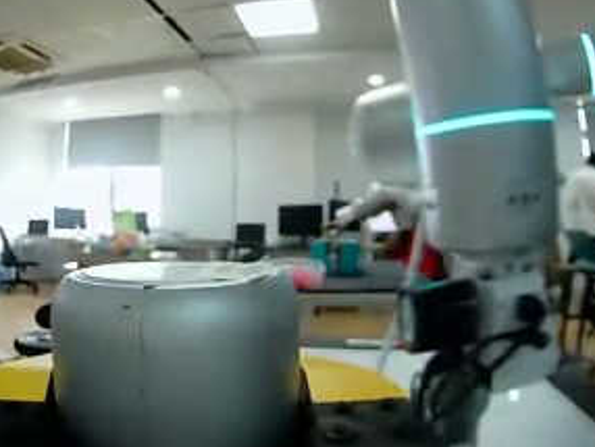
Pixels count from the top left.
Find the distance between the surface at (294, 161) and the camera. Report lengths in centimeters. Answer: approximately 500.6 cm
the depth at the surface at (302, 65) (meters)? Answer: approximately 4.151 m
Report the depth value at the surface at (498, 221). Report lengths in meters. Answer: approximately 0.240 m
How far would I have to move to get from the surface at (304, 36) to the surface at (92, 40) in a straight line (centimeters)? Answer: approximately 194.5 cm
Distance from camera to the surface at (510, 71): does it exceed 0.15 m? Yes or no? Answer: yes
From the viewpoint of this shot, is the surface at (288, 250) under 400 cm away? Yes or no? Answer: no
